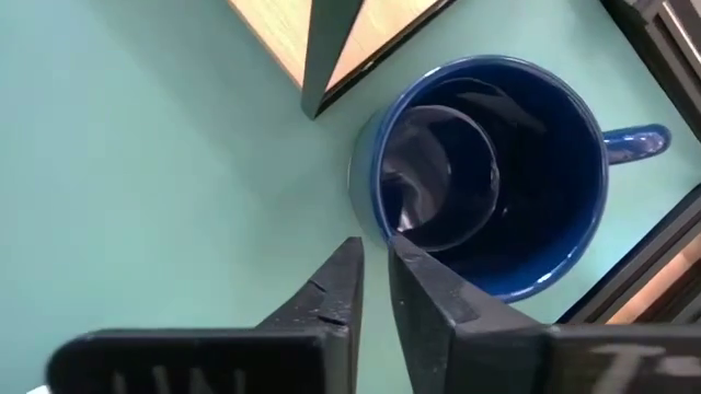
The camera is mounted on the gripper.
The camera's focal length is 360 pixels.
Pixel x=393, y=97 is how far from the camera?
=> about 236 mm
Depth reading at pixel x=102, y=245?
=> about 216 mm
What depth would a depth sensor at the camera report for pixel x=203, y=246?
=> about 224 mm
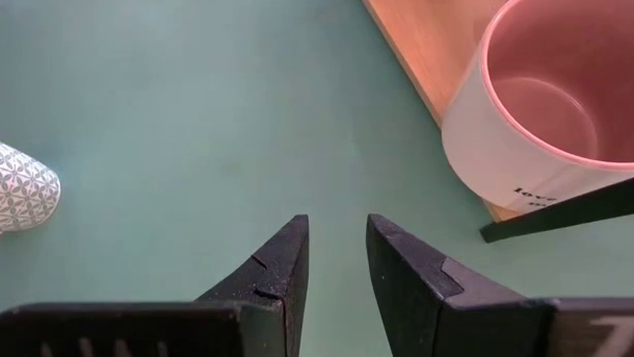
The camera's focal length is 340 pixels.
Pixel x=588, y=88 is how far from the camera?
=> about 204 mm
Depth reading at pixel x=376, y=95?
=> about 312 mm
What depth would a depth sensor at the camera report for pixel x=331, y=342?
=> about 259 mm
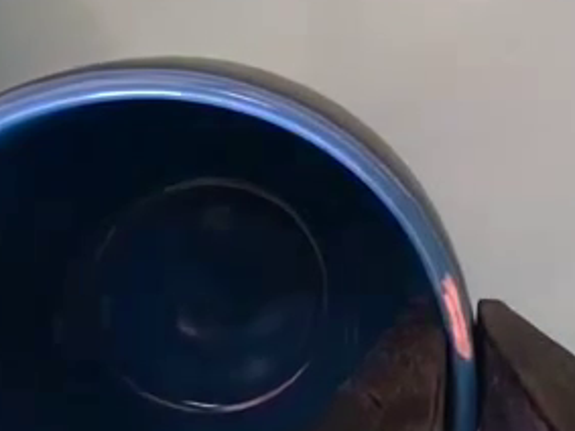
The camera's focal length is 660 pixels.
Pixel x=275, y=147 is how far from the camera?
=> about 136 mm
Depth reading at pixel x=567, y=110?
=> about 218 mm
What depth would a depth sensor at the camera report for pixel x=533, y=11?
=> about 220 mm
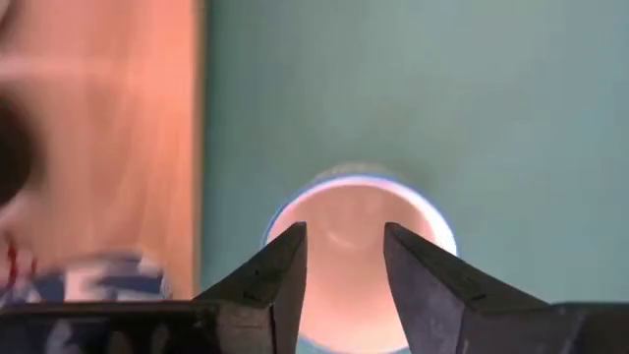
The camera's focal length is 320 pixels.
Pixel x=306, y=105 is how far from the camera?
=> about 217 mm
Depth reading at pixel x=440, y=70?
=> about 202 mm
What depth would a depth sensor at the camera report for pixel x=508, y=205?
=> about 213 mm
